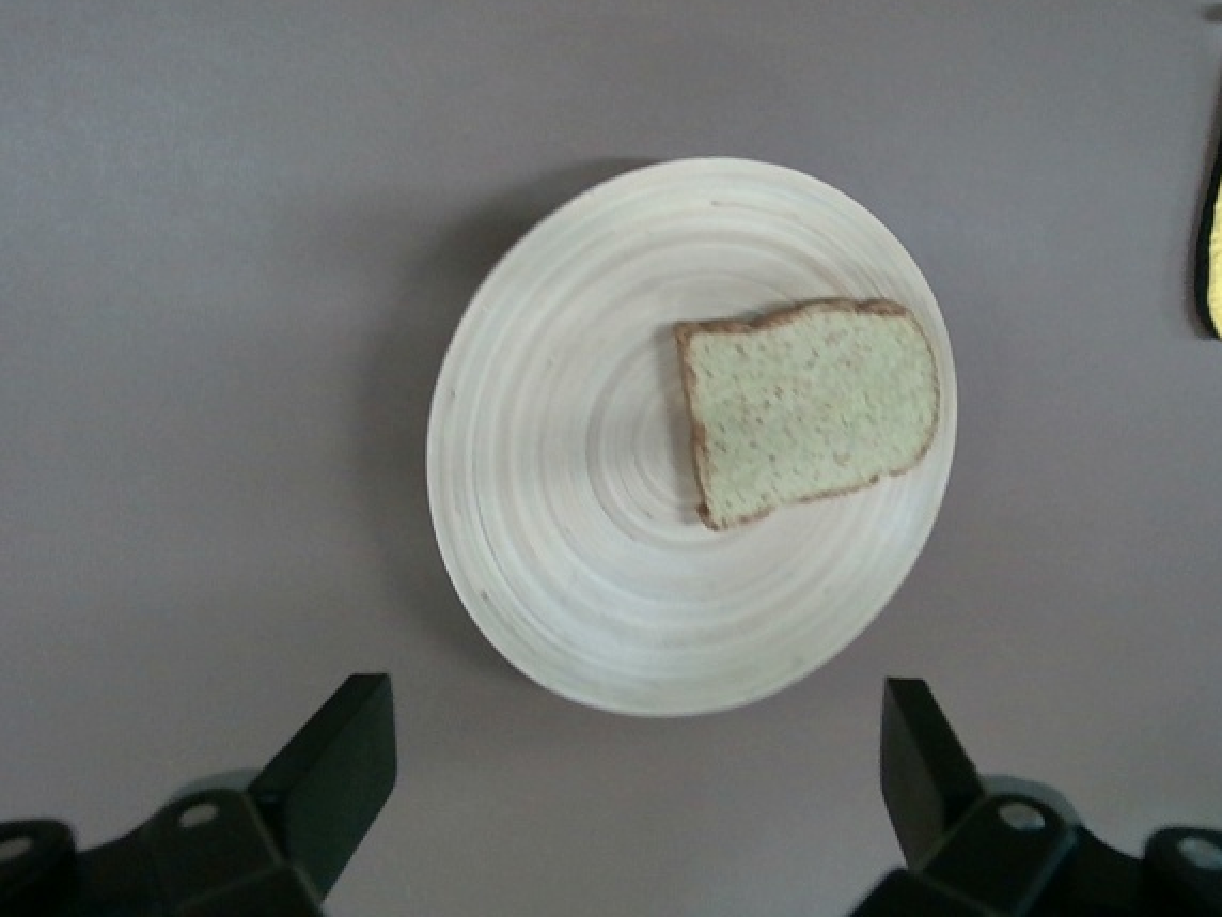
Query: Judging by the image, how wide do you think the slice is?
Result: 0.143 m
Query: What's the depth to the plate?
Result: 0.451 m
